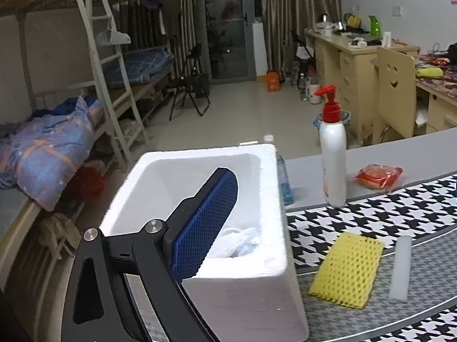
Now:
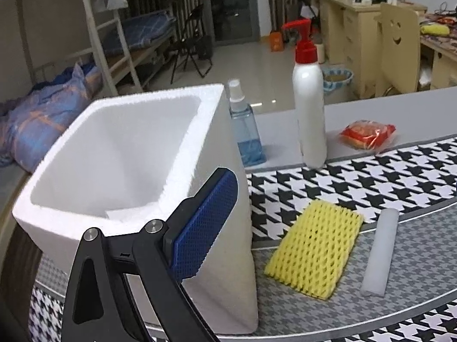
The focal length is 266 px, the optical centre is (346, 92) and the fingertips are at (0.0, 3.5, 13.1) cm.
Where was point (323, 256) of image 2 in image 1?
[356, 275]
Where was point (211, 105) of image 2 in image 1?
[269, 163]
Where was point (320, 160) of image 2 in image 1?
[342, 200]
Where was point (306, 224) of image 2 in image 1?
[339, 252]
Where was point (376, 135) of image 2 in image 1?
[387, 177]
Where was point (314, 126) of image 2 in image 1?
[338, 173]
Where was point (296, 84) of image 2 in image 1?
[325, 139]
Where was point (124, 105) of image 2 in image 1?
[179, 158]
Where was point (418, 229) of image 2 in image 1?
[428, 250]
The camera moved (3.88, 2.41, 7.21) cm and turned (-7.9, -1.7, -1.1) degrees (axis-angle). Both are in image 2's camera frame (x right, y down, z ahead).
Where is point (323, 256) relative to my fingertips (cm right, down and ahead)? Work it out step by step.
Same point in image 1: (356, 275)
Lens distortion: too large to triangulate
Depth: about 22.6 cm
Right of the camera: about -2.3 cm
Down from the camera: about 16.2 cm
Offset = (right, down, depth) - fingertips = (-2.3, 16.2, 22.6) - (0.0, 3.5, 13.1) = (-2.3, 12.7, 9.5) cm
Between the fingers? no
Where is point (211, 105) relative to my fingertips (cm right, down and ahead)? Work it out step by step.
Same point in image 1: (269, 163)
Lens distortion: too large to triangulate
Depth: about 19.4 cm
Right of the camera: about -10.9 cm
Down from the camera: about 1.1 cm
Offset = (right, down, depth) - fingertips = (-10.9, 1.1, 19.4) - (0.0, 3.5, 13.1) = (-10.9, -2.4, 6.3) cm
Between the fingers? no
